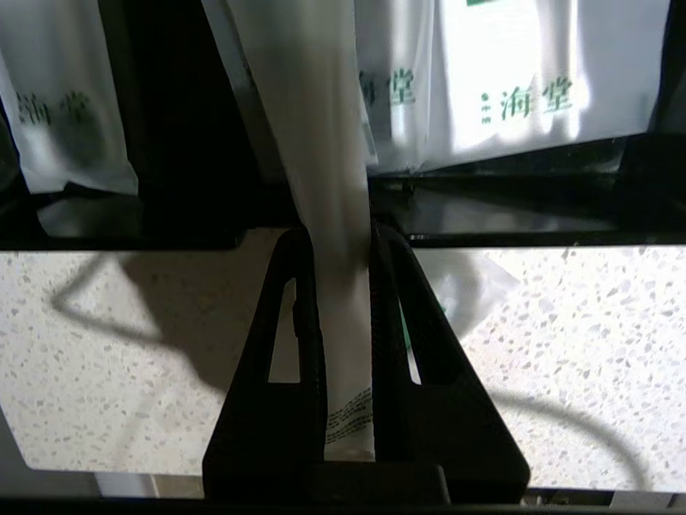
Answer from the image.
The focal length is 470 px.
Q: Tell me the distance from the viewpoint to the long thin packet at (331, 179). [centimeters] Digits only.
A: 12.0
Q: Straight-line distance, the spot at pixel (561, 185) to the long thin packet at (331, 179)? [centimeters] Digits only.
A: 7.9
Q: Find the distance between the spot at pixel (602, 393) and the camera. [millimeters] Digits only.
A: 219
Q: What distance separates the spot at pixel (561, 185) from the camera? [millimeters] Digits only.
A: 154
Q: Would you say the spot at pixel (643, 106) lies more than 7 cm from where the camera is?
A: Yes
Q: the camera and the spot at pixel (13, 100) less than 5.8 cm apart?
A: No
